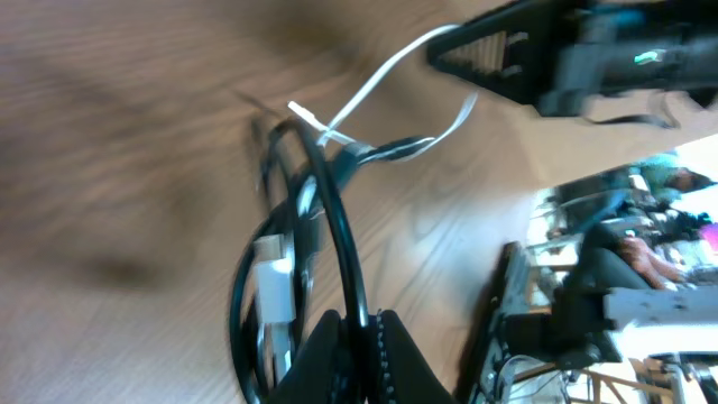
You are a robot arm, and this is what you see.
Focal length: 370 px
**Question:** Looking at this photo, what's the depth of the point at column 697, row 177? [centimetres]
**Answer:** Approx. 241.4 centimetres.

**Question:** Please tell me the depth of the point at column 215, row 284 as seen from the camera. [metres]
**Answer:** Approx. 0.281 metres.

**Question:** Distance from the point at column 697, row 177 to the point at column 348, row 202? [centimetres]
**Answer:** Approx. 302.6 centimetres.

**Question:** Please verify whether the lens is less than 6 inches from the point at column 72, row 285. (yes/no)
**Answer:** No.

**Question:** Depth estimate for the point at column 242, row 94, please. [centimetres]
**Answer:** Approx. 35.1 centimetres.

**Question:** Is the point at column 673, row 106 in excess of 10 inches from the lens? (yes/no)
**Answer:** Yes.

